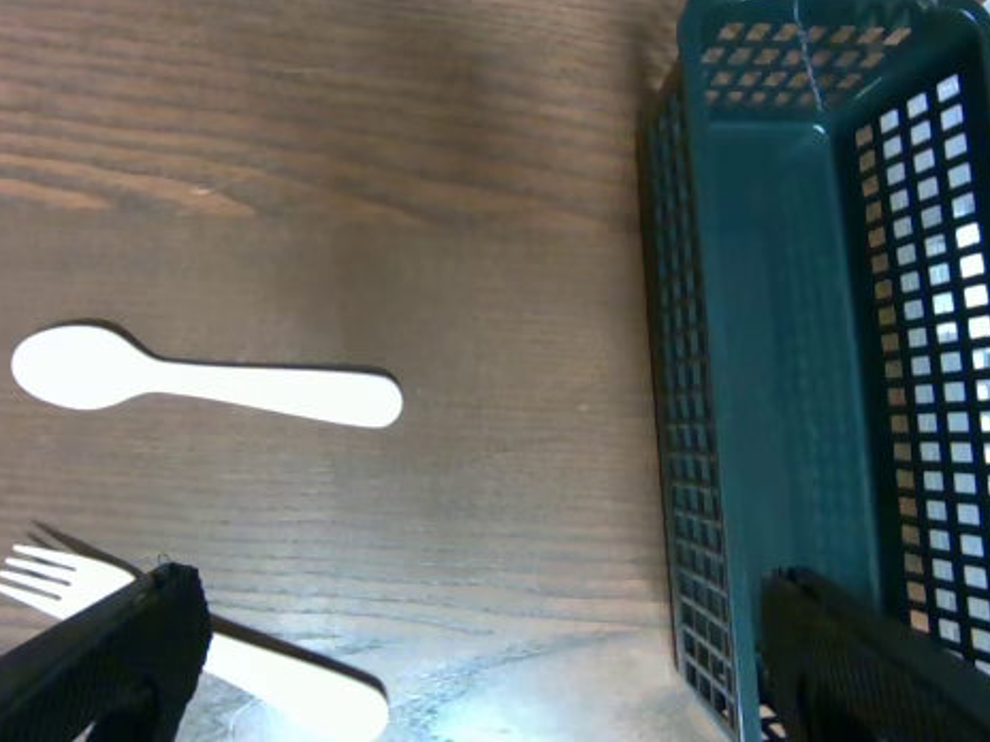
fingertip approach offset of the dark green basket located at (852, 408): 21.4 centimeters.
the dark green basket lateral offset from jaws: 17.9 centimeters to the right.
the white spoon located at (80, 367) lateral displacement from the jaws: 16.5 centimeters to the left.
forward gripper travel left to the white spoon: 18.5 centimeters.
